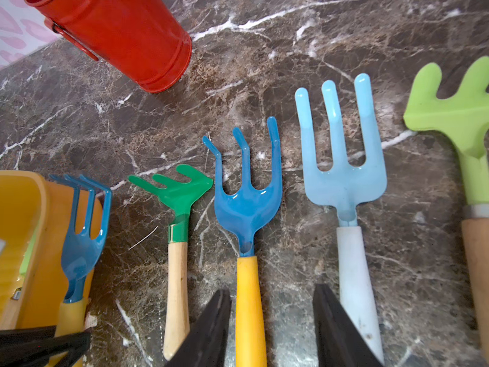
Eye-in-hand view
the red cup @ (x=132, y=32) forward separation from the jaw tips along the approach axis - 18.5 centimetres.
horizontal and vertical TCP correction for the red cup @ (x=132, y=32) - Left 14.0 centimetres; up 12.3 centimetres.
